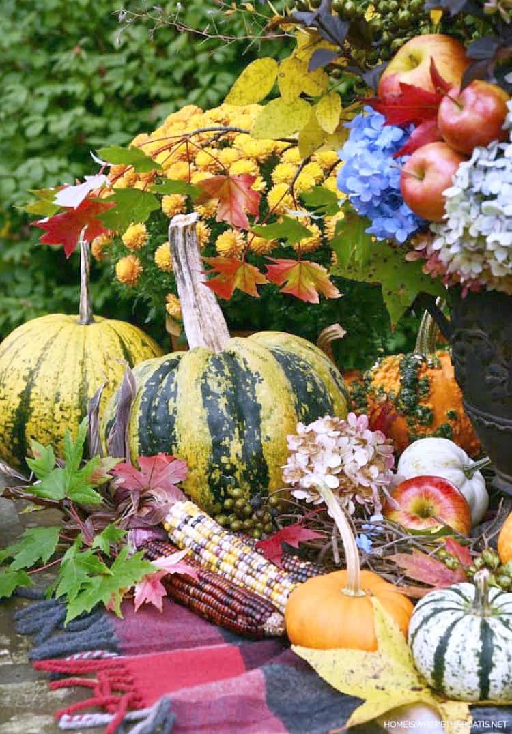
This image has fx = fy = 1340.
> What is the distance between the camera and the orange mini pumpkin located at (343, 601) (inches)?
40.7in
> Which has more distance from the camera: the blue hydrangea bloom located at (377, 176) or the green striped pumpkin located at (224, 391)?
the green striped pumpkin
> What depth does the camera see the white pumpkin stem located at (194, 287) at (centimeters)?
137.4cm
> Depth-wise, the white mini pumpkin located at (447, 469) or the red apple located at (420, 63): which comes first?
the red apple
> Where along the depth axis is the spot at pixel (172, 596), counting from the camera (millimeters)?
1172mm
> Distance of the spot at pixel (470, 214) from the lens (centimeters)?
101.4cm
